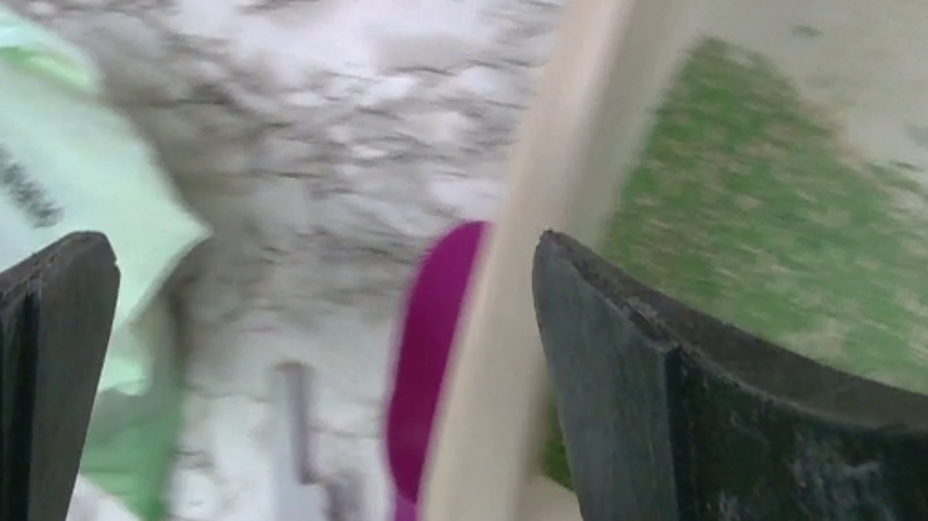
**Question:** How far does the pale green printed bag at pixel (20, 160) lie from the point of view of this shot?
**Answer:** About 319 millimetres.

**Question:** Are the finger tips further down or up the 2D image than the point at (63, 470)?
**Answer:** Up.

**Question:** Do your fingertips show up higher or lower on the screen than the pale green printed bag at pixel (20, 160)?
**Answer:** Lower.

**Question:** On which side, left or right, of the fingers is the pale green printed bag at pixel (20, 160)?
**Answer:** Left.

